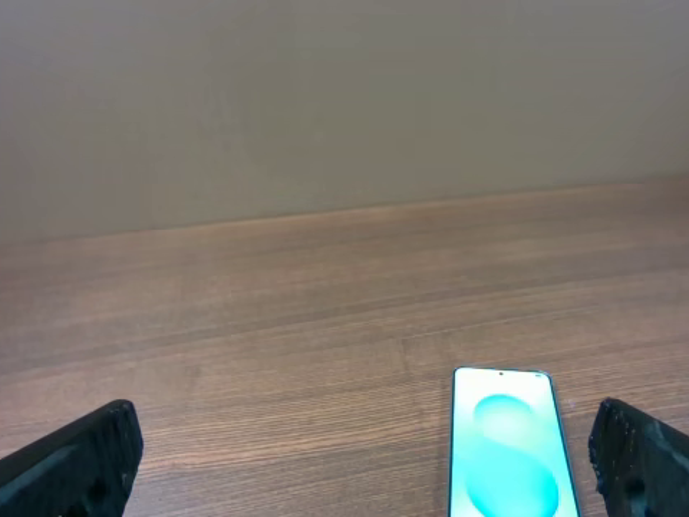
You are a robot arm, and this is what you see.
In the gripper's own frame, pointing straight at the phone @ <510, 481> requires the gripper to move down.
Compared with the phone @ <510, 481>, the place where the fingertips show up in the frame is higher.
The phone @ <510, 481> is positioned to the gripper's right.
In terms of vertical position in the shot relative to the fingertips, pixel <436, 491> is further down.
